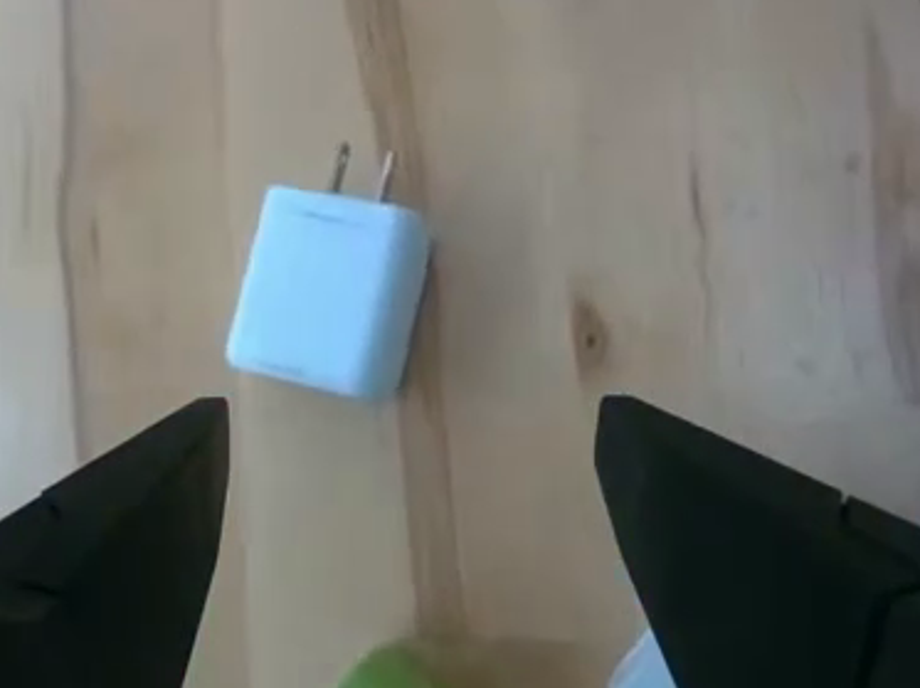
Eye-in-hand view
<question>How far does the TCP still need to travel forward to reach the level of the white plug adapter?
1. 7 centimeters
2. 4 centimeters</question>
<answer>1</answer>
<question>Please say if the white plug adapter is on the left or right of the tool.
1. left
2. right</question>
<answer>1</answer>
